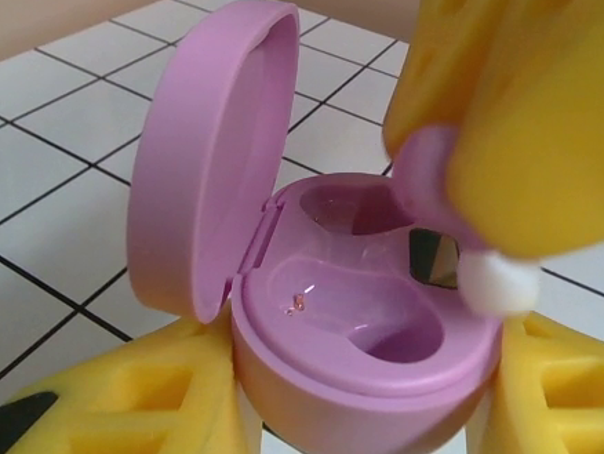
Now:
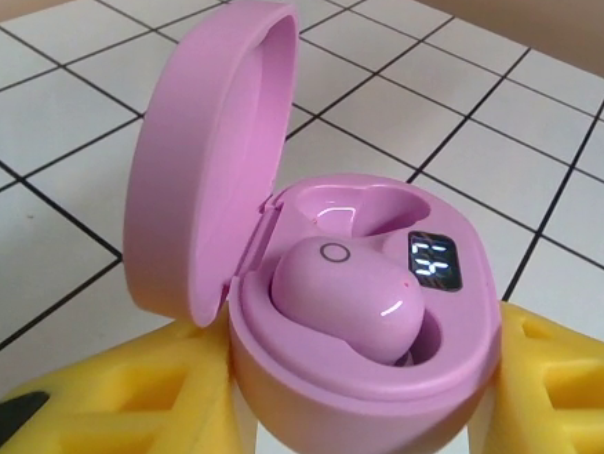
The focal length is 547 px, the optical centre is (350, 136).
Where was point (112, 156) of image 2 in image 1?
[68, 207]
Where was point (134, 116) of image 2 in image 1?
[86, 166]
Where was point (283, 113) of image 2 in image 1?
moved
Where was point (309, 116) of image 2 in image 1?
hidden
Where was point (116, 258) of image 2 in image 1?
[73, 310]
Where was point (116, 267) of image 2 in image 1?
[73, 318]
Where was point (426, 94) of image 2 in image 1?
[373, 119]
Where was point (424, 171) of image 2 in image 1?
hidden
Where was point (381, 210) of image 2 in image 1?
moved
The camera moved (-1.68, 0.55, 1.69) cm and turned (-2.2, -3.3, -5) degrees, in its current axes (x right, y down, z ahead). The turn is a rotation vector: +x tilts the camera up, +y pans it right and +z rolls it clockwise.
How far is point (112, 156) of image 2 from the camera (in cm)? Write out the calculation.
In image 1: (68, 207)
Lens distortion: small
Without the rotation = (68, 207) rotated by (2.2, 3.3, 5) degrees = (104, 161)
Shift in x = 104 - 112 = -8 px, too small to triangulate
Depth ≈ 38.9 cm
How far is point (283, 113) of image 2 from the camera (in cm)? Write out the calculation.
In image 1: it moved, so can't triangulate
Depth ≈ 10.4 cm
